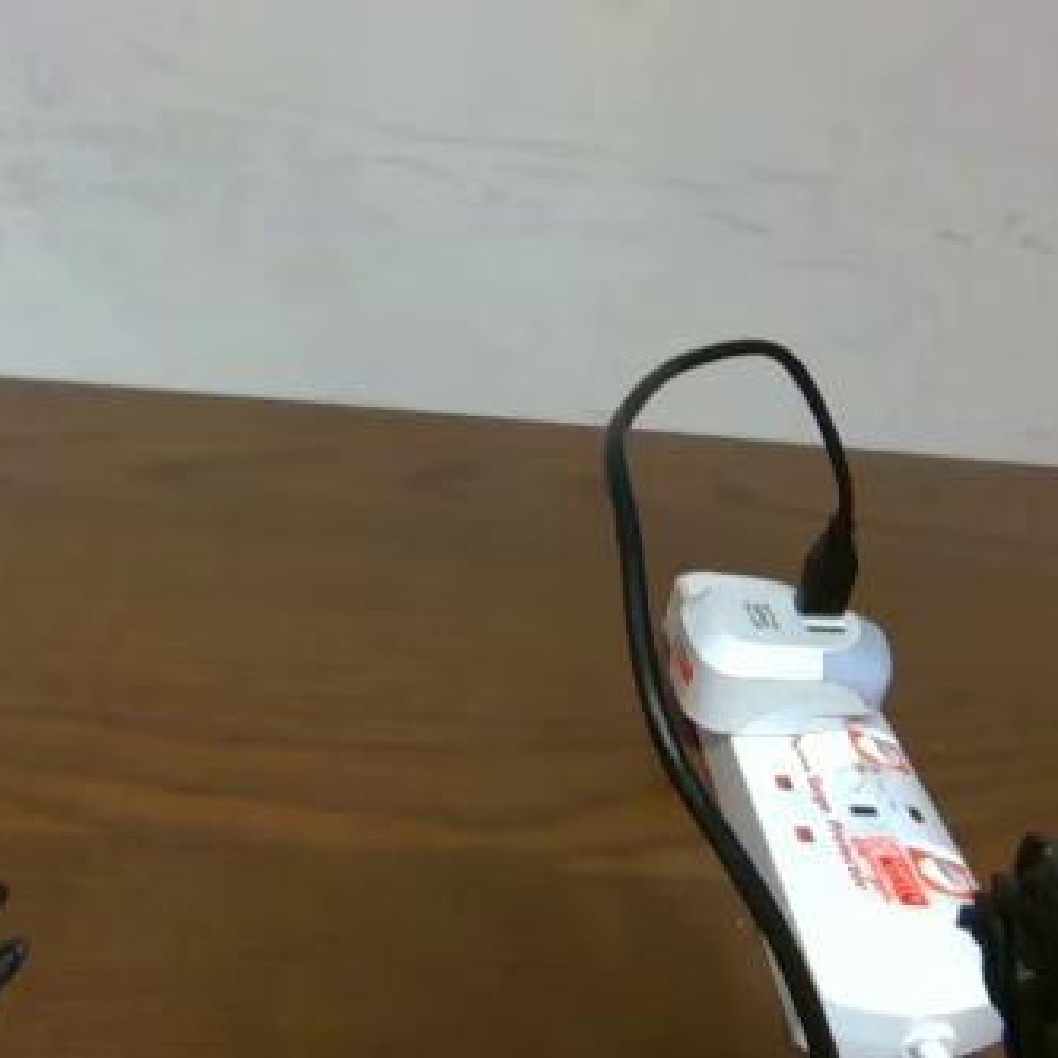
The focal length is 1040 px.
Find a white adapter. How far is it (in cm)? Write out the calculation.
Location: (779, 671)
Endpoints: (748, 580), (920, 1041)
Span in the image = √((920 - 748)² + (1041 - 580)²) = 492 px
Real span ≈ 15.4 cm
Distance = focal length · real span / span in the image = 1040 · 15.4 / 492 = 32.6 cm
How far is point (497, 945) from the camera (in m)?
0.295
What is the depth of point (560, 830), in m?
0.334
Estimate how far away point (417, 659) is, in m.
0.409
